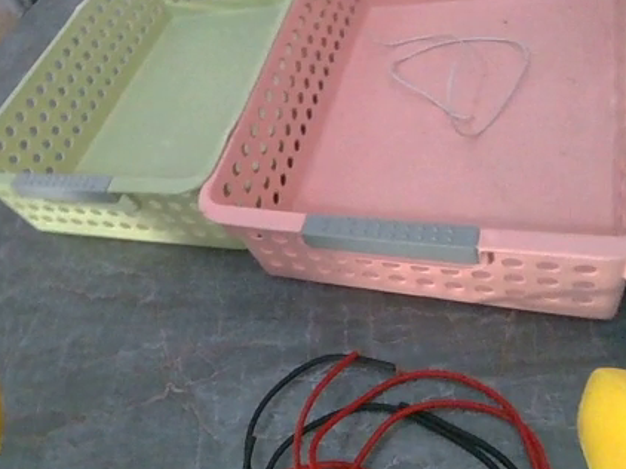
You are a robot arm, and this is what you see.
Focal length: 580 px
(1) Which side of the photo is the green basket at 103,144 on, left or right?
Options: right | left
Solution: left
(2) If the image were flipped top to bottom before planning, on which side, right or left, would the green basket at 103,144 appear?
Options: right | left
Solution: left
